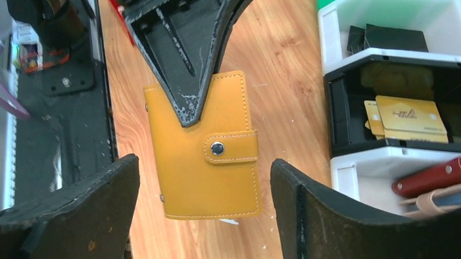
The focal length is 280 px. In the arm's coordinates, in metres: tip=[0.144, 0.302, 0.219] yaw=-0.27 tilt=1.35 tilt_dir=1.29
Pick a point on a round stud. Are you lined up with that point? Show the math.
Round stud: at (218, 148)
Spot straight below the gripper: (204, 192)
Error right in the image ≈ 0.010 m
Error up in the image ≈ 0.025 m
Image right, in the arm's axes = (cos(yaw), sin(yaw)) = (cos(-0.27), sin(-0.27)) = (0.964, -0.267)
Image up, in the arm's axes = (-sin(yaw), cos(yaw)) = (0.267, 0.964)
Move = error right × image right + error up × image up = 0.010 × (0.964, -0.267) + 0.025 × (0.267, 0.964) = (0.016, 0.021) m
Target = tip + move = (0.144, 0.302) + (0.016, 0.021) = (0.160, 0.323) m
Length of the move = √(0.016² + 0.021²) = 0.026 m
Lined up (within 0.02 m)? 0.026 ≥ 0.02, so no
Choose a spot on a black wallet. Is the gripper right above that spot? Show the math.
Black wallet: at (393, 37)
Spot straight below the gripper: (204, 192)
Error right in the image ≈ 0.283 m
Error up in the image ≈ 0.263 m
Image right, in the arm's axes = (cos(yaw), sin(yaw)) = (cos(-0.27), sin(-0.27)) = (0.964, -0.267)
Image up, in the arm's axes = (-sin(yaw), cos(yaw)) = (0.267, 0.964)
Move = error right × image right + error up × image up = 0.283 × (0.964, -0.267) + 0.263 × (0.267, 0.964) = (0.343, 0.178) m
Target = tip + move = (0.144, 0.302) + (0.343, 0.178) = (0.487, 0.480) m
Length of the move = √(0.343² + 0.178²) = 0.386 m
Lined up (within 0.02 m)? 0.386 ≥ 0.02, so no
